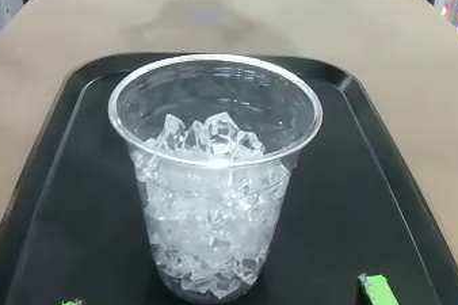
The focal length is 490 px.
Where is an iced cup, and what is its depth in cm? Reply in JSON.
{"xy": [214, 128], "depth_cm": 25.1}
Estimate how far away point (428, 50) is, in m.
0.539
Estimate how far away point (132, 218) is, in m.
0.302
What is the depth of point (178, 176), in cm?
19.3
